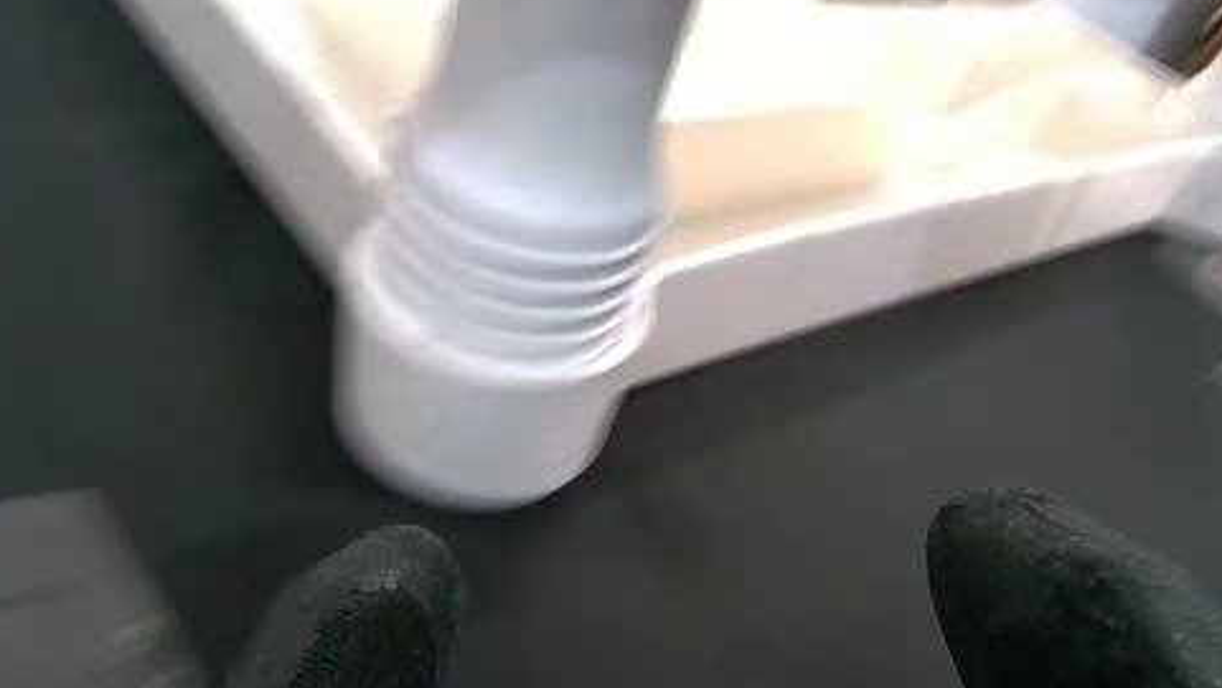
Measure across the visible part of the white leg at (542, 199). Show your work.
Real size ≈ 4.7 cm
Endpoints: (393, 164), (660, 228)
Size in the image = √((660 - 393)² + (228 - 164)²) = 275 px
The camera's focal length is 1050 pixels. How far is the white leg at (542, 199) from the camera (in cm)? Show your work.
Depth = focal length × real size / size in the image = 1050 × 4.7 / 275 = 17.9 cm
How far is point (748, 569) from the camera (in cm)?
22.6
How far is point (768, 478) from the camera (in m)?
0.248
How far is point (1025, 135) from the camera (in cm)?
40.8
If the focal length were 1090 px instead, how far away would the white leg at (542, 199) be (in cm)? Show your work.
Depth = focal length × real size / size in the image = 1090 × 4.7 / 275 = 18.6 cm
